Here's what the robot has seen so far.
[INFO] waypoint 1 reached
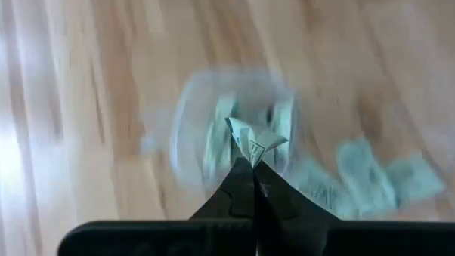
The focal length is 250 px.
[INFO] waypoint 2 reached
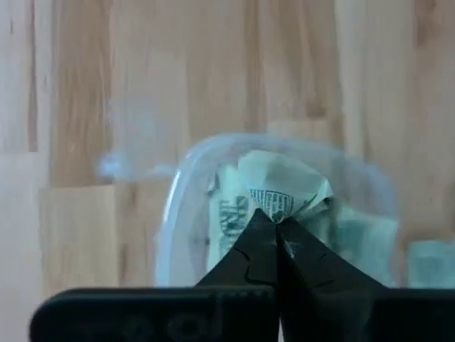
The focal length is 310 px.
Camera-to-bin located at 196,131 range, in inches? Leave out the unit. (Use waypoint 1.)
9.0

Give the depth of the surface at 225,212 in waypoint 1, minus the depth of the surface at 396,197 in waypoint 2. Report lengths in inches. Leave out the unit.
-4.0

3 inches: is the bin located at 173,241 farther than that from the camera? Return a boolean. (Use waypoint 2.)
true

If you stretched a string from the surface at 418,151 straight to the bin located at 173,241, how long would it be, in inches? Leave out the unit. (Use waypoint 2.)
5.7

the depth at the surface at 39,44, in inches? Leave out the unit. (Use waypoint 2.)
7.3

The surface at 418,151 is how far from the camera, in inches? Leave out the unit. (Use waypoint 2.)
6.5

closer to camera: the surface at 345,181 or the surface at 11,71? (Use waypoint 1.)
surface at 345,181

